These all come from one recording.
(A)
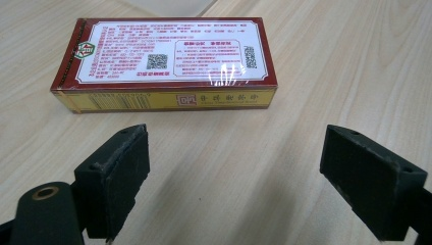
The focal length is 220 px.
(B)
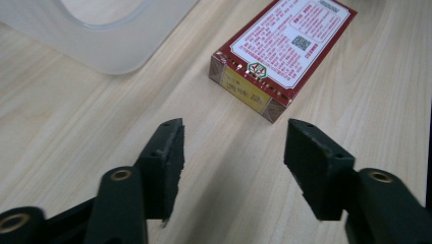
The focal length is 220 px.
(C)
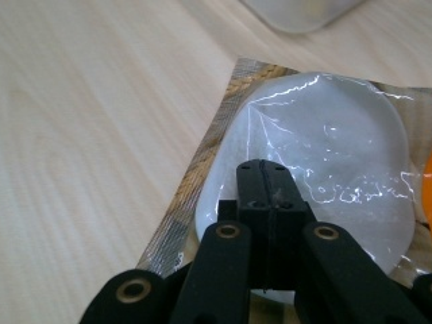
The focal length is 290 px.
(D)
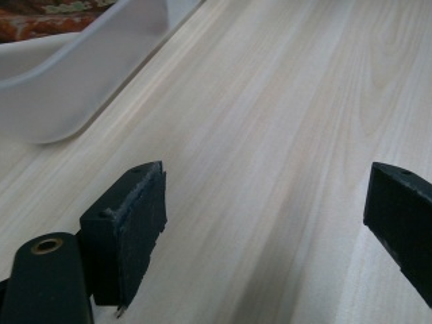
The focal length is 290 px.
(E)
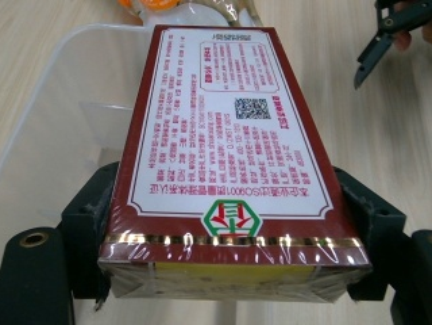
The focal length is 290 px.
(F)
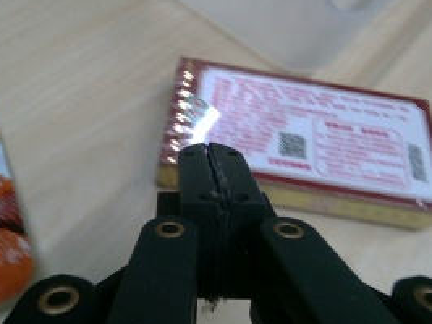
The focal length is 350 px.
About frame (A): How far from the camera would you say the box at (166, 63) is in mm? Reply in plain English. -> Roughly 124 mm from the viewpoint.
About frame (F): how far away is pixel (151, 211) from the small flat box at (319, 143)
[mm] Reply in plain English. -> I get 78 mm.
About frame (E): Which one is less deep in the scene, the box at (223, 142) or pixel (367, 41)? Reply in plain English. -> It looks like the box at (223, 142) is nearer.
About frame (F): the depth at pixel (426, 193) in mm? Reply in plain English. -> It's 152 mm away.
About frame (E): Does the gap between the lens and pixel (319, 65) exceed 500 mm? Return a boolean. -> False
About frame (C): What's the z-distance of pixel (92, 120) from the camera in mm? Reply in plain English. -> I'd estimate 161 mm.
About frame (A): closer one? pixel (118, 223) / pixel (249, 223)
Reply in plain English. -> pixel (118, 223)
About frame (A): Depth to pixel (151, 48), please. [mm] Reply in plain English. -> 129 mm, roughly.
